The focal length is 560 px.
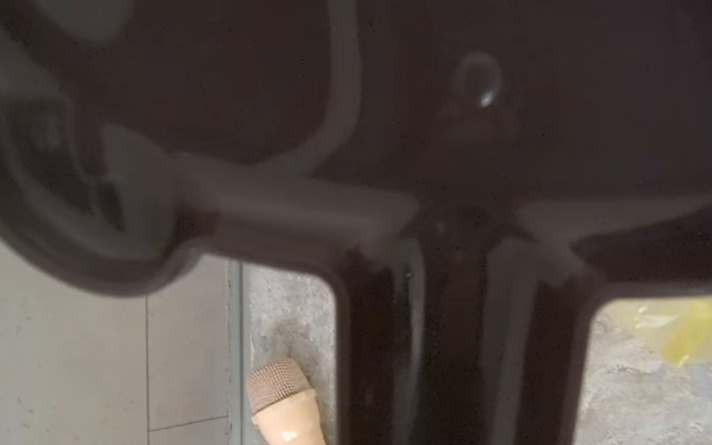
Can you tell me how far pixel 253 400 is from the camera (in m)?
0.399

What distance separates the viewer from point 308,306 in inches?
17.43

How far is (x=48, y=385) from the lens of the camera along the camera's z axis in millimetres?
390

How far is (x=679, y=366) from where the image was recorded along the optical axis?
313 millimetres

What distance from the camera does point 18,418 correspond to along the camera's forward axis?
14.65 inches

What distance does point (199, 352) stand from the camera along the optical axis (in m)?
0.501

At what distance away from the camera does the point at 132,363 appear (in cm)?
44.6
